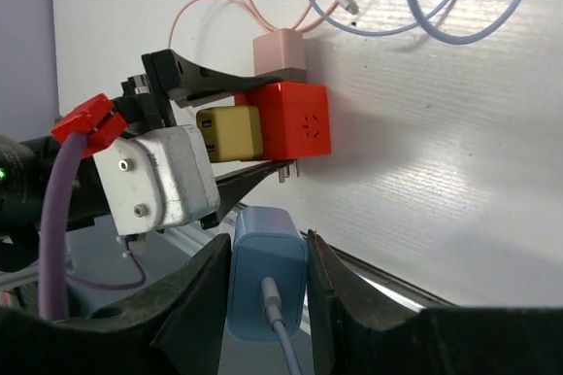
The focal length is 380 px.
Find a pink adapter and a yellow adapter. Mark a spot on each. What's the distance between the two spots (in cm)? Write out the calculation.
Pink adapter: pixel (280, 54), depth ≈ 30.4 cm
Yellow adapter: pixel (230, 134), depth ≈ 27.5 cm
Offset in the image plane ≈ 7.7 cm
Depth offset = 30.4 - 27.5 = 2.9 cm
Distance = √(offset in the image plane² + depth offset²) = √(7.7² + 2.9²) = 8.2 cm
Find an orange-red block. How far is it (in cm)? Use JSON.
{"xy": [293, 122], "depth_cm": 29.4}
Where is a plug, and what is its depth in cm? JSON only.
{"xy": [266, 288], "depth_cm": 12.8}
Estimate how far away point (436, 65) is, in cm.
26.5
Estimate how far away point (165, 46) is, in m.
0.47
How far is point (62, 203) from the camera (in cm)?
13.1
